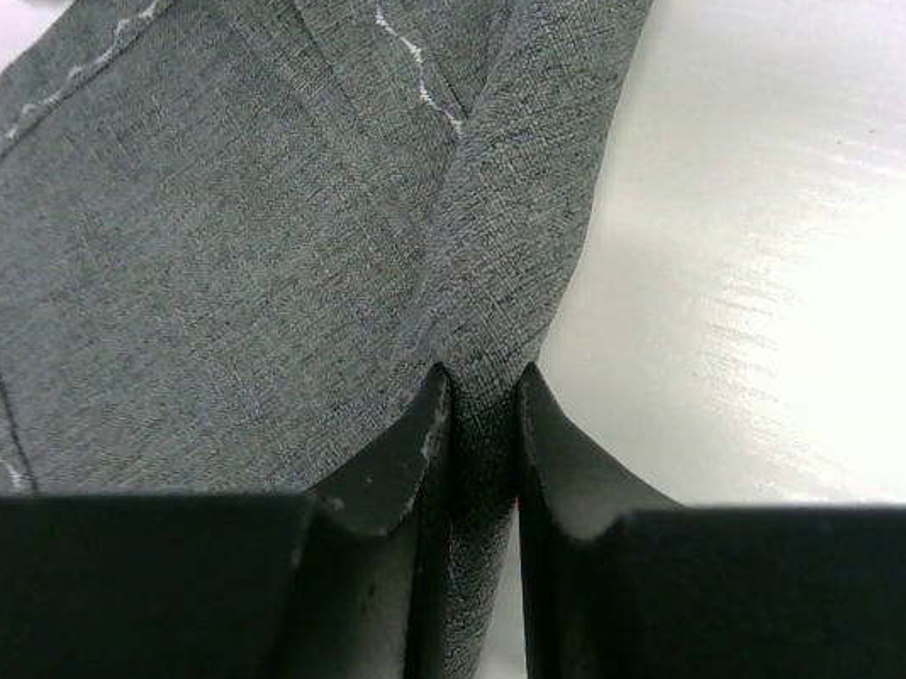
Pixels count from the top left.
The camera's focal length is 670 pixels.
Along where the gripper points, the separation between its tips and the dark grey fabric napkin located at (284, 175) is 7.1 cm.
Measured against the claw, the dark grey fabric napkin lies left.
